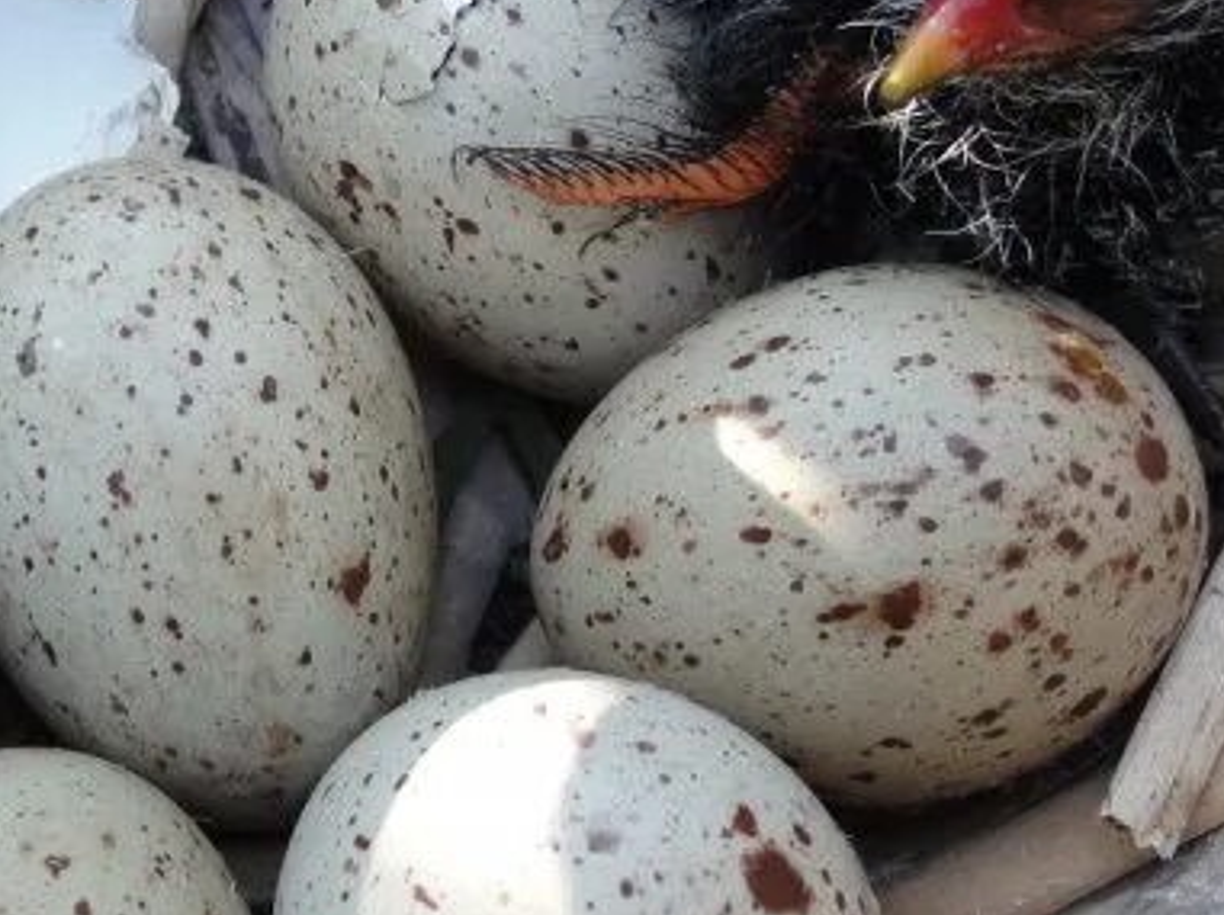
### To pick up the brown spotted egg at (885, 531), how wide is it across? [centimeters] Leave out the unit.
3.1

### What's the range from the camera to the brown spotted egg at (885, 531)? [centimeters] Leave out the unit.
20.0

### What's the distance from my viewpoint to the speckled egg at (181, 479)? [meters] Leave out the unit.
0.207

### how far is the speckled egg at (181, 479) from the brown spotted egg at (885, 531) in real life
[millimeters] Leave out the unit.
42

